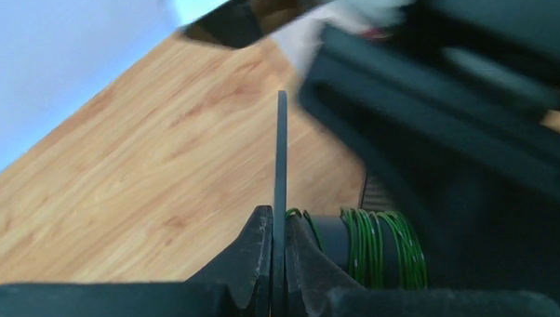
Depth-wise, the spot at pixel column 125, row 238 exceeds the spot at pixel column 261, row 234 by 12.1 inches.
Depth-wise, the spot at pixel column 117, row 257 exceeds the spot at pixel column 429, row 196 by 13.4 inches.
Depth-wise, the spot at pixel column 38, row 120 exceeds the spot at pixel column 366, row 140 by 18.0 inches.
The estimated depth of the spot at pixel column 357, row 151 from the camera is 3.0 inches.
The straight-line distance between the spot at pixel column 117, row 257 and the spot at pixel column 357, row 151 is 15.8 inches.
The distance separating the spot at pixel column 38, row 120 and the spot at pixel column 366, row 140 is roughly 22.5 inches.
